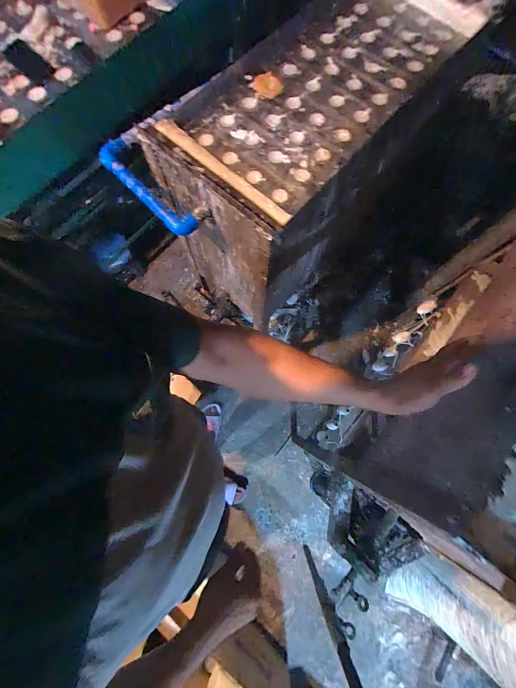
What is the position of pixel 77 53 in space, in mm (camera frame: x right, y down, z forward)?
(-526, -846, 852)

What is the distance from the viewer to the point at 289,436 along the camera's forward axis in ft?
4.753

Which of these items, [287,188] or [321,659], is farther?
[321,659]

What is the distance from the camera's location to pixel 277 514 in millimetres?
1374

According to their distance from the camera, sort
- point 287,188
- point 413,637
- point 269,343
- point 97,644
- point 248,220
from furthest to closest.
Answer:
1. point 413,637
2. point 287,188
3. point 248,220
4. point 269,343
5. point 97,644

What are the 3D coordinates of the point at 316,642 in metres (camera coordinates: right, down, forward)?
(0.240, 1.223, 1.197)

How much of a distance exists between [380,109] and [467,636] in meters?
1.505

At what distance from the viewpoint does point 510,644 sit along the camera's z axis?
2.702ft

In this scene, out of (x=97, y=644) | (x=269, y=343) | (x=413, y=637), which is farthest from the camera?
(x=413, y=637)

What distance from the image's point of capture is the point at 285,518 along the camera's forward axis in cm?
137.1

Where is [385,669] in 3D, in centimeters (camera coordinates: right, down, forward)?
(54.2, 137.8, 124.0)

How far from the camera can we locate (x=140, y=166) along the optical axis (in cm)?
57.6

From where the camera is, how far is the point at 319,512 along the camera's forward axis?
4.509 feet

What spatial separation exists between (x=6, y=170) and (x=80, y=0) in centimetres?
53.4

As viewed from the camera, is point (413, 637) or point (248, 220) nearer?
point (248, 220)

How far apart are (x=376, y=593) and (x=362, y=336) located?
1.182m

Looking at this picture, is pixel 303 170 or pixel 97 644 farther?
pixel 303 170

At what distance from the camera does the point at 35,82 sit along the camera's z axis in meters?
0.825

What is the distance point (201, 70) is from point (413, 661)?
2362mm

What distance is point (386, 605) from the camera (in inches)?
51.07

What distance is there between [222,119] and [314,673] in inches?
72.97

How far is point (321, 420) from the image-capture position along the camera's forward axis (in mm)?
1414

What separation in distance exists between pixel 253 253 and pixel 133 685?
66.0cm
